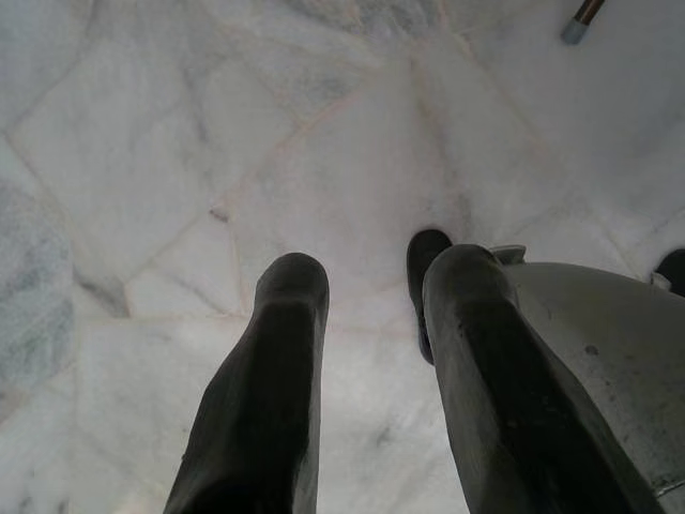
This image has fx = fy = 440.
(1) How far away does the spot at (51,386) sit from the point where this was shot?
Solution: 0.691 m.
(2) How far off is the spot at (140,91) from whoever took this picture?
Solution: 0.625 m.
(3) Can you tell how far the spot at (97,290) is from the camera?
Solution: 0.665 m.
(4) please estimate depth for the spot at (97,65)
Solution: 0.630 m.
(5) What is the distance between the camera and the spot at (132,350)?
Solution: 0.671 m.
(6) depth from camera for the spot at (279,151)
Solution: 0.609 m.
